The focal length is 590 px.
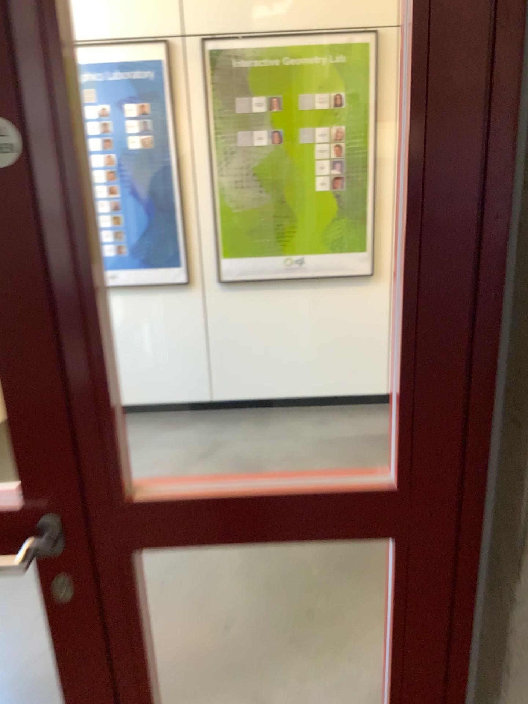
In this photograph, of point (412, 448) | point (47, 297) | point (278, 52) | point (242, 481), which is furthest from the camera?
point (278, 52)

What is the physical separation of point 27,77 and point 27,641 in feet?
6.34

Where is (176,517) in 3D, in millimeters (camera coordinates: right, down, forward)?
(-129, 257, 883)

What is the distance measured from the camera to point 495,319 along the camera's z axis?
0.79 m

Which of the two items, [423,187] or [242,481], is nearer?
[423,187]

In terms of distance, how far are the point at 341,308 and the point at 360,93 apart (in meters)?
1.19

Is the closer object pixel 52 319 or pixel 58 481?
pixel 52 319

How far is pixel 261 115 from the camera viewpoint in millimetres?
3199

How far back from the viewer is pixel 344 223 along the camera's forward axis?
11.0 ft

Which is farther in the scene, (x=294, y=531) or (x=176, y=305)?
(x=176, y=305)

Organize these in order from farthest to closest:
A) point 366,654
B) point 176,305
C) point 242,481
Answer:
point 176,305 > point 366,654 > point 242,481

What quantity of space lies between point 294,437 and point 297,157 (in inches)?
62.2

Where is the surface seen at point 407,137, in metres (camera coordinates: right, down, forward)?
(0.18, -0.26, 0.73)

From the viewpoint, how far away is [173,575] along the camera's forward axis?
2334mm

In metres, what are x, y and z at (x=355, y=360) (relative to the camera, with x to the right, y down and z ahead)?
(0.57, 0.10, 3.69)

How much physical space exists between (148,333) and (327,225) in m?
1.24

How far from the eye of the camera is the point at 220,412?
3730 mm

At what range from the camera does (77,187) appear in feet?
2.42

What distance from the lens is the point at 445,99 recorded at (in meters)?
0.71

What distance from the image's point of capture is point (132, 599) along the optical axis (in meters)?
0.95

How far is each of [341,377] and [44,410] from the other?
118 inches

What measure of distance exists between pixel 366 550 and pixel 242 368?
1517 mm

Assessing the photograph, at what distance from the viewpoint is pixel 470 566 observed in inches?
35.8
